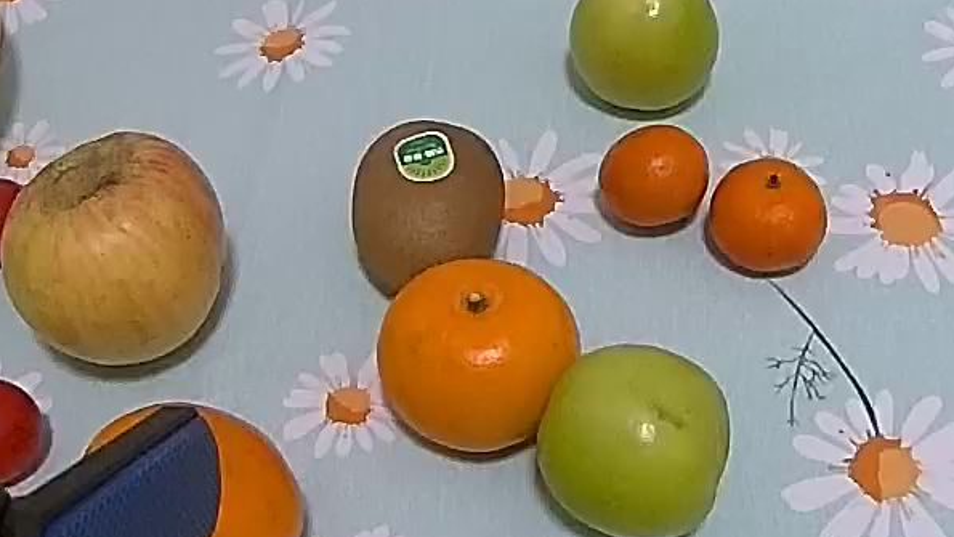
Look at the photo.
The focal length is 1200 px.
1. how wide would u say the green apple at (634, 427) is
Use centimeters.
It measures about 4.8 centimeters.
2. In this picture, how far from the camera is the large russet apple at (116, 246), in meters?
Around 0.323 meters.
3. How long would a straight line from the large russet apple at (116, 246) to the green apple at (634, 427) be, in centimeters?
Roughly 15.5 centimeters in a straight line.
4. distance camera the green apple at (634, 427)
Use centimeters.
The green apple at (634, 427) sits about 29.8 centimeters away.
